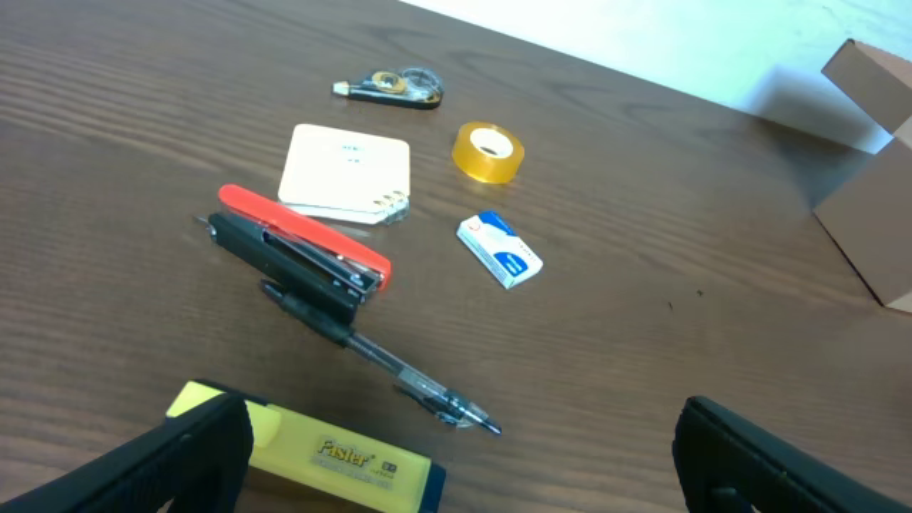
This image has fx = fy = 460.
(1) What planar move lines the claw up with the yellow highlighter, no forward motion?
(A) 5.5 centimeters to the left, 8.5 centimeters down
(B) 5.5 centimeters to the right, 8.5 centimeters up
(C) 5.5 centimeters to the left, 8.5 centimeters up
(D) 5.5 centimeters to the right, 8.5 centimeters down
Solution: A
(2) Forward distance along the gripper's pointing direction, fingertips to the pen at pixel 442,399?
(A) 5.2 centimeters
(B) 20.1 centimeters
(C) 2.7 centimeters
(D) 10.3 centimeters
Solution: D
(3) Check whether the tape roll at pixel 489,151 lies right of the TCP.
(A) Yes
(B) No
Solution: A
(4) How far in front of the tool tip does the yellow highlighter sit along the approach axis, ignoring sideways offset?
(A) 2.2 centimeters
(B) 3.8 centimeters
(C) 6.4 centimeters
(D) 10.7 centimeters
Solution: C
(5) What's the approach-axis offset to the tape roll at pixel 489,151 from the fingertips?
(A) 29.0 centimeters
(B) 53.8 centimeters
Solution: A
(6) How far laterally do the gripper fingers have to travel to be aligned with the pen at pixel 442,399? Report lengths in centimeters.
Solution: 0.8 centimeters to the left
